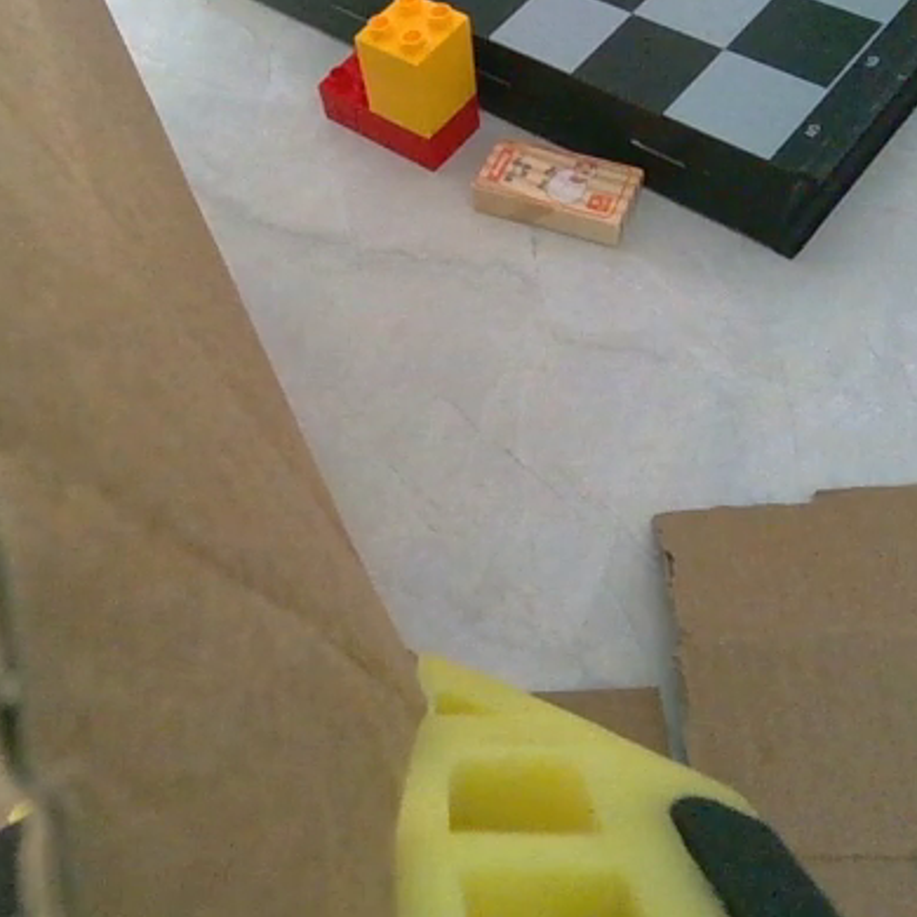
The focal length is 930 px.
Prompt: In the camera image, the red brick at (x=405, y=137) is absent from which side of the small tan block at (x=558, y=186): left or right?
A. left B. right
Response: B

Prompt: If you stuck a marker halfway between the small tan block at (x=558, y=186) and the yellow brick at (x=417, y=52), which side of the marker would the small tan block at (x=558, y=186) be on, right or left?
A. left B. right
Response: B

